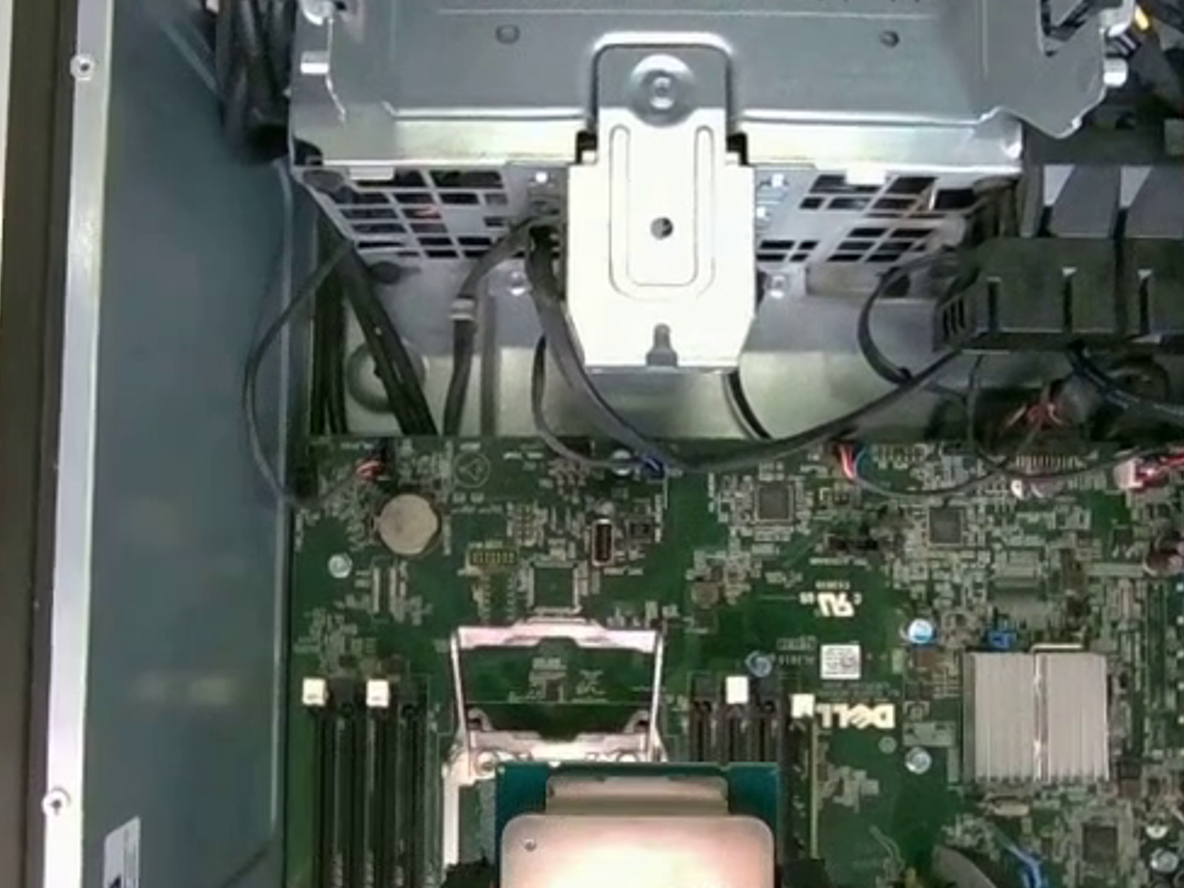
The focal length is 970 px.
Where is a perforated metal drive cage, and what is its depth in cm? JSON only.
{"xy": [733, 90], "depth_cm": 25.0}
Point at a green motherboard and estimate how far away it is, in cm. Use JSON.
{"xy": [954, 670], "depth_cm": 32.2}
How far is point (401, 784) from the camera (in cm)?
31.9
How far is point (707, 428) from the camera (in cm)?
34.0
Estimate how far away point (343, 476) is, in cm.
32.6
